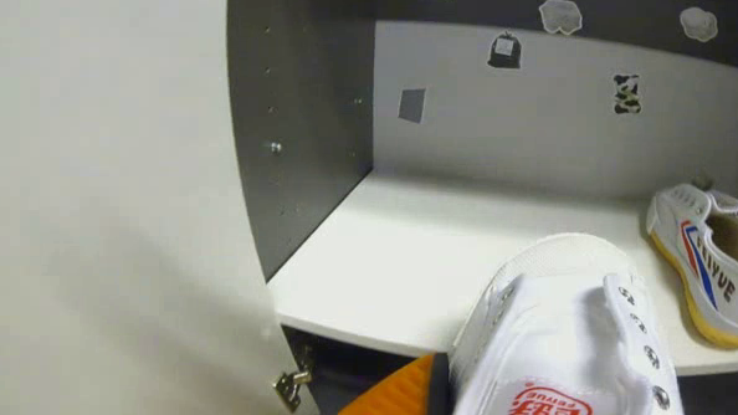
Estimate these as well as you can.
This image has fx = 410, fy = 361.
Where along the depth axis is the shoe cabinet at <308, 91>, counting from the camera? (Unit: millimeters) 313
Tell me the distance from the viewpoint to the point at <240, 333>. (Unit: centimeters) 25.8
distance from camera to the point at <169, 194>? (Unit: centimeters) 18.5
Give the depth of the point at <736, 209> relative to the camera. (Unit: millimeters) 234
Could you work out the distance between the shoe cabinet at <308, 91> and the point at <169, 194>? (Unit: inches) 6.7
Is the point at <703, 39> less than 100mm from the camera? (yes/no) No
